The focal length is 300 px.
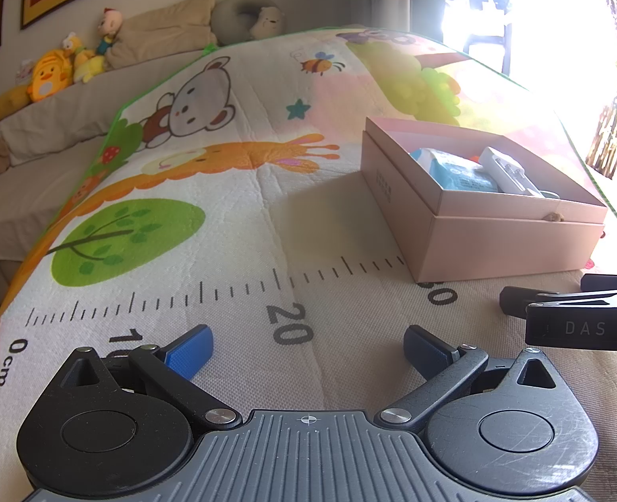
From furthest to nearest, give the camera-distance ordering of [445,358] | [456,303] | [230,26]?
[230,26]
[456,303]
[445,358]

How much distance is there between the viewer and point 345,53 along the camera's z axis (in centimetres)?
48.5

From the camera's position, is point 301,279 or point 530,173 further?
point 530,173

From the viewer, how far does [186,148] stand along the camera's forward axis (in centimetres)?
50.5

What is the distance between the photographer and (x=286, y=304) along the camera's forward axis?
17.7 centimetres

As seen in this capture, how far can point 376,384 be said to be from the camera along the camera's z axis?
0.435 feet

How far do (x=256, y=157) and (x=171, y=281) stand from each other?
241mm

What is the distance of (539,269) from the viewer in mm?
188

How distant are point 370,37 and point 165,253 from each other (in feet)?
1.932

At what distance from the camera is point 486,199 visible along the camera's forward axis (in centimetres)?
15.3

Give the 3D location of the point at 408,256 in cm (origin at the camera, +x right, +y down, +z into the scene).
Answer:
(7.0, 0.4, 20.0)

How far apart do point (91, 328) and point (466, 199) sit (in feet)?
0.799

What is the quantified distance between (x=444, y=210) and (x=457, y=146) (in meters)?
0.223

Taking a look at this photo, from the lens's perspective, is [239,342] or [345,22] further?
[345,22]

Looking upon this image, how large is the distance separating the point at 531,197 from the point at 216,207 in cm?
26.2

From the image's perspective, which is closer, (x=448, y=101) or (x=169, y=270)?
(x=169, y=270)

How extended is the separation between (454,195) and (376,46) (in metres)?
0.508

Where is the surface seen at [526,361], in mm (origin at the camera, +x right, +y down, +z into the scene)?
(71, 35, 72)

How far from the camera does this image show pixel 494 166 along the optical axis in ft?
0.677

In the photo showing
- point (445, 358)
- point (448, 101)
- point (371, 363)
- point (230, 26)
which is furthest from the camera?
point (230, 26)

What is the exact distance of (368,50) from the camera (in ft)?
1.580

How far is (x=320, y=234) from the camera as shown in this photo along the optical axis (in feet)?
0.774

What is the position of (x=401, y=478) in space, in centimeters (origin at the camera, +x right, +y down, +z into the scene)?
(1.7, 4.1, 4.0)
